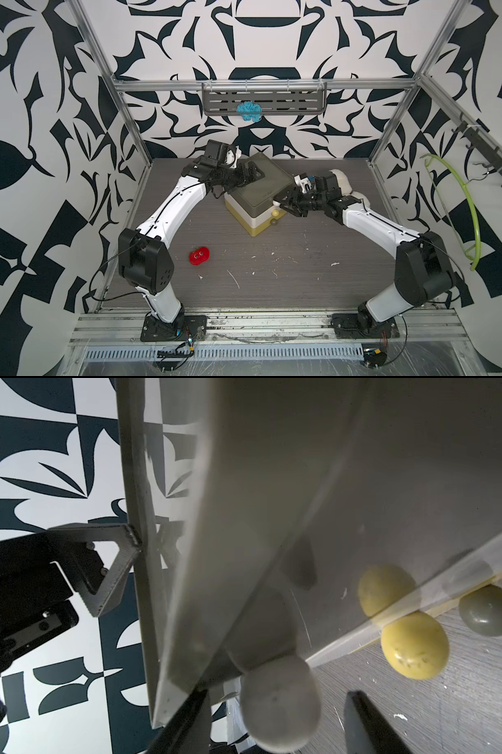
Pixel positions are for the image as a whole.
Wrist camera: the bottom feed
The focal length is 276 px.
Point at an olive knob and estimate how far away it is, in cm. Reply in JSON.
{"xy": [488, 610], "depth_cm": 15.7}
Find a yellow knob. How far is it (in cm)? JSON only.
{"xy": [414, 646], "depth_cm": 12.4}
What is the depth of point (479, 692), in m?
0.21
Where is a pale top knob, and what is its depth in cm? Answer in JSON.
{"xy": [279, 709], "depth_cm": 8.5}
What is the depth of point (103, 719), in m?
0.65
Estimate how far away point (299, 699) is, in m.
0.09
